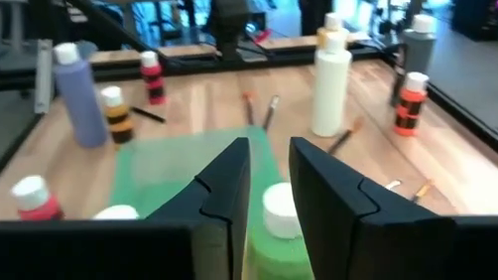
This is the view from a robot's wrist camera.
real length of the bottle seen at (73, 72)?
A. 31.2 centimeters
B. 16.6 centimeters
B. 16.6 centimeters
